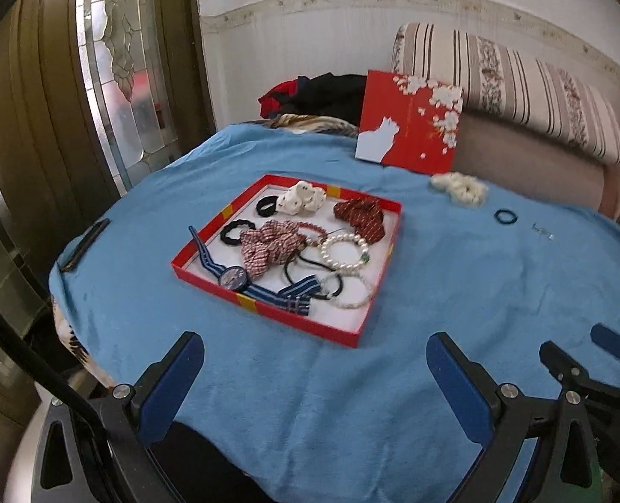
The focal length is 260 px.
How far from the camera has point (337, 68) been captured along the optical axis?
2.669 feet

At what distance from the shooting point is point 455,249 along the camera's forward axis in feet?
1.170

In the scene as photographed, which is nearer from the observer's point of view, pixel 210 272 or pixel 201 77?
pixel 210 272

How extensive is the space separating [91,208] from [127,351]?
2.487 ft

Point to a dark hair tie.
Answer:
[505,216]

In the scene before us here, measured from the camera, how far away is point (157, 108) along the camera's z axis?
829mm

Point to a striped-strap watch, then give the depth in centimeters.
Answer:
(232,276), 31.5 centimeters

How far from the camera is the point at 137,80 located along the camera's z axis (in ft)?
2.239

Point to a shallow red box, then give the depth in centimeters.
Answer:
(347, 335), 24.4 centimeters

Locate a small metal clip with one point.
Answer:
(542, 230)

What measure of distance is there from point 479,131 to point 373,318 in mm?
583

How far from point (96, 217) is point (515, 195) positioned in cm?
130.7

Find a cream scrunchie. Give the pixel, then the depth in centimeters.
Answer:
(460, 187), 44.7 centimeters

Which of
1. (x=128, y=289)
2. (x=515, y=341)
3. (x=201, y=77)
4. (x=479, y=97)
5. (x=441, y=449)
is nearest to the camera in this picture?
(x=441, y=449)

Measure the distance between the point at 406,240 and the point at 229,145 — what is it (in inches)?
22.14

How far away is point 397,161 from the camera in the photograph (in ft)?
1.852

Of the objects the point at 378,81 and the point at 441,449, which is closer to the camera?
the point at 441,449

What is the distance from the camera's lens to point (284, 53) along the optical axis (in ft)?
2.785

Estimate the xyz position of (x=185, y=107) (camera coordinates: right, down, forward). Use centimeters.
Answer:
(-55.2, -63.5, 94.3)

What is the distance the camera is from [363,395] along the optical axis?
214 mm

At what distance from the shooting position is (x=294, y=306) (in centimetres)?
27.4

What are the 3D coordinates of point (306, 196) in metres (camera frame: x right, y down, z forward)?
(-0.006, -0.086, 0.404)

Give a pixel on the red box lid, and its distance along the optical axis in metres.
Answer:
(410,120), 0.516 metres
